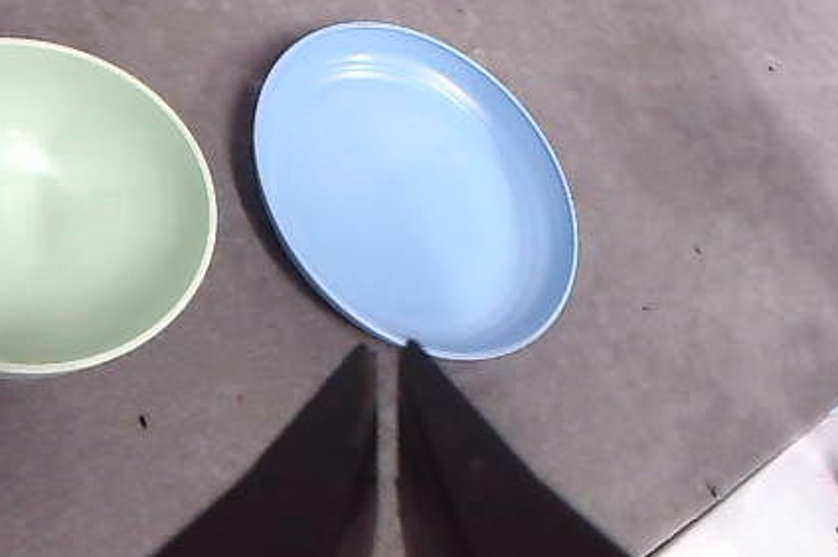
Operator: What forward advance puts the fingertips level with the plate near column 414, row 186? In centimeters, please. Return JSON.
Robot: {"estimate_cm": 35}
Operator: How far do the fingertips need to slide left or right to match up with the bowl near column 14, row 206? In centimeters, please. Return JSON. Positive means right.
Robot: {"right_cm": -16}
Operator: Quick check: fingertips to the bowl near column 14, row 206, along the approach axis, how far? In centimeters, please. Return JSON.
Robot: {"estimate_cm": 24}
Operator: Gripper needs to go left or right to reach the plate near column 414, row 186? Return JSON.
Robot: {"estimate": "right"}
